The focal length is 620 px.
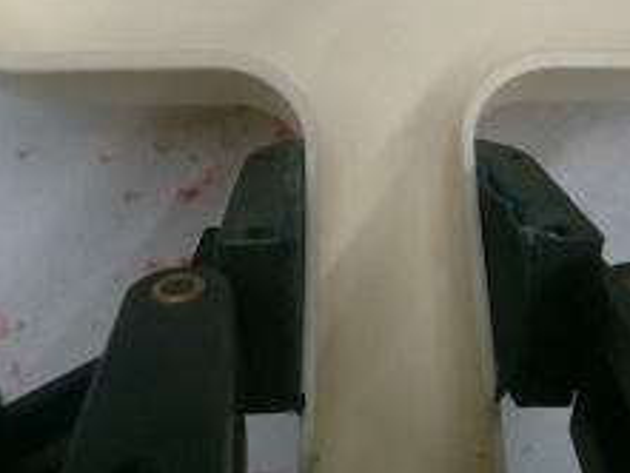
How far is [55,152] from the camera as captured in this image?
0.134 metres

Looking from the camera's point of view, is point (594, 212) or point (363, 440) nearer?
point (363, 440)

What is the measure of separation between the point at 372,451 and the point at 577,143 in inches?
3.16

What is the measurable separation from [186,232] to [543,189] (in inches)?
3.03

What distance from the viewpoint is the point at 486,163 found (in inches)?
3.64

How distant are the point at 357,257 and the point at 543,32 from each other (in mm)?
52

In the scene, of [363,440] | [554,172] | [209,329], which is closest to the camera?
[209,329]

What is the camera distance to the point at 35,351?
0.436 feet

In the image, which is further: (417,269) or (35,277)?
(35,277)

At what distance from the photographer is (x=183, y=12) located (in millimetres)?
112

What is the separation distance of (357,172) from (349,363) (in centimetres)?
3.2

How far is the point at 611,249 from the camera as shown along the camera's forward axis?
129 millimetres

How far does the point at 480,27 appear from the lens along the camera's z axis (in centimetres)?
10.7

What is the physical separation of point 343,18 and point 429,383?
64 mm

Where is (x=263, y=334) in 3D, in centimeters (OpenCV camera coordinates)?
(-0.6, 1.2, 7.5)

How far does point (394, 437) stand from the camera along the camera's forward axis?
9.4 centimetres

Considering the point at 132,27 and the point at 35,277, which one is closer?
the point at 132,27

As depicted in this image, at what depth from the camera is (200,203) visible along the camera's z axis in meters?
0.133

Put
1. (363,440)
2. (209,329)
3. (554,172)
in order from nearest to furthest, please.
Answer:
(209,329), (363,440), (554,172)

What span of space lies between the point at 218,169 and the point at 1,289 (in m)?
0.052

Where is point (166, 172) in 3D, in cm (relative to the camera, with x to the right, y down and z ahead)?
(-3.1, -1.4, 13.3)

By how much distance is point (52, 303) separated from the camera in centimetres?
13.3

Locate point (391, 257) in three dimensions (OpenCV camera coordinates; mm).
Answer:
(13, 4, 101)
